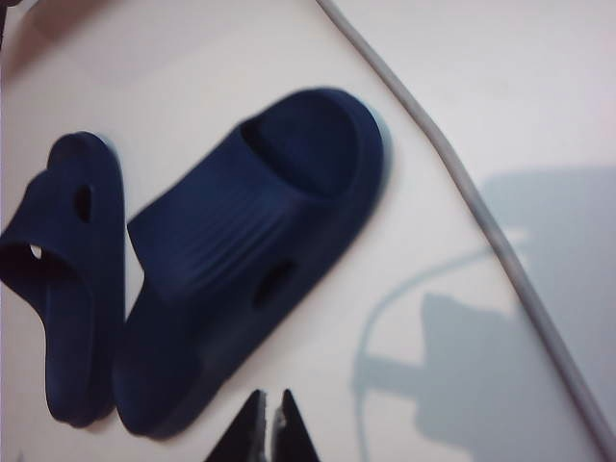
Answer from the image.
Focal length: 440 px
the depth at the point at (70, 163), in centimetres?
41.2cm
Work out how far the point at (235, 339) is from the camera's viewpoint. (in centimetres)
25.8cm
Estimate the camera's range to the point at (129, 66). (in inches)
17.8in
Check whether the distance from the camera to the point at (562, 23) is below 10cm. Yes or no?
no
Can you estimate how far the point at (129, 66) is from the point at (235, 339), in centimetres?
33.4cm
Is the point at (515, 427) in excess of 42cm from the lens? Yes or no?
no
